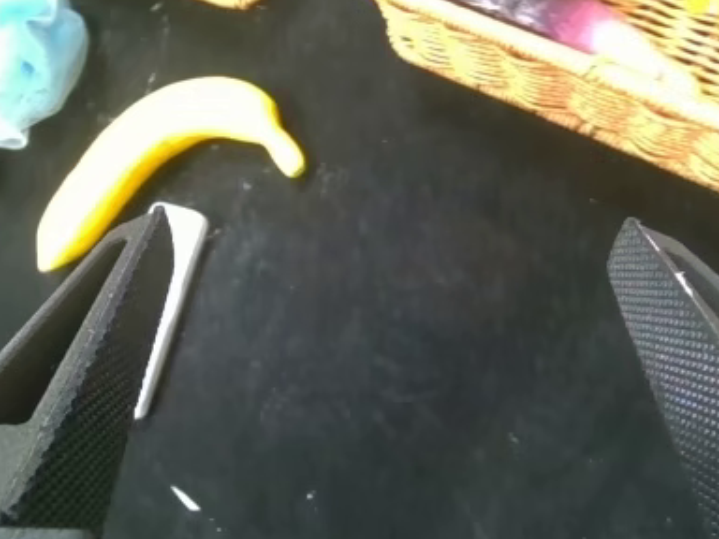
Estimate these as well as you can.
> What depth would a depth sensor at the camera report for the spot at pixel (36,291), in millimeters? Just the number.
401
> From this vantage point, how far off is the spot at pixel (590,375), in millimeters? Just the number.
272
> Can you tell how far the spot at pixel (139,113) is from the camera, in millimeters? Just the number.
361
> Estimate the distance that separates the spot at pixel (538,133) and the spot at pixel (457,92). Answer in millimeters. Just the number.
50
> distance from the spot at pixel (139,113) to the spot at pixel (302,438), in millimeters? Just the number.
214
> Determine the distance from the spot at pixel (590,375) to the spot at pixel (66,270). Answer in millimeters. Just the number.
324
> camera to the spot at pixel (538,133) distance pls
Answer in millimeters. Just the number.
304
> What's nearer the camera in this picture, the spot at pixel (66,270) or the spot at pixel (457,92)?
spot at pixel (457,92)
